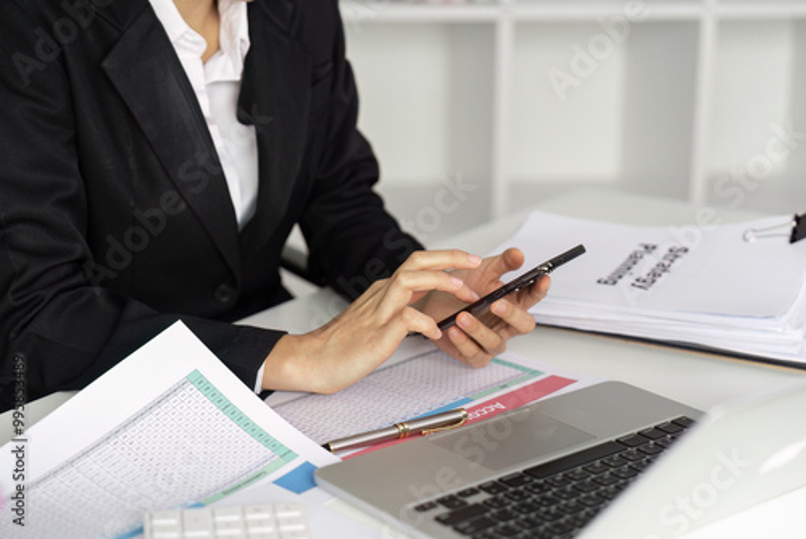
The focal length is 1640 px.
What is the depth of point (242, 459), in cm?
133.5
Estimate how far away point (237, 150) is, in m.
1.840
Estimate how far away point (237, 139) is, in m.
1.835
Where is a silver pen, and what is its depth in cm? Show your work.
Location: (402, 430)
Opposite edges: (324, 447), (466, 415)
Size in the image = √((466 - 324)² + (447 - 415)²) = 146 px
Actual size ≈ 12.3 cm
Depth = focal length × actual size / size in the image = 1640 × 12.3 / 146 = 138.2 cm
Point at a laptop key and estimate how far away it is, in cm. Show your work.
Location: (574, 460)
Opposite edges: (529, 475), (623, 446)
Size in the image = √((623 - 529)² + (475 - 446)²) = 98 px
Actual size ≈ 7.8 cm
Depth = focal length × actual size / size in the image = 1640 × 7.8 / 98 = 130.5 cm
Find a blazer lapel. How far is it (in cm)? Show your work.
Location: (173, 125)
Opposite edges: (128, 25), (237, 273)
Size in the image = √((237 - 128)² + (273 - 25)²) = 271 px
Actual size ≈ 27.9 cm
Depth = focal length × actual size / size in the image = 1640 × 27.9 / 271 = 168.8 cm
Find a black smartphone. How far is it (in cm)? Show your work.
Location: (515, 284)
Opposite edges: (439, 326), (584, 247)
Size in the image = √((584 - 439)² + (326 - 247)²) = 165 px
Actual size ≈ 15.0 cm
Depth = focal length × actual size / size in the image = 1640 × 15.0 / 165 = 149.1 cm
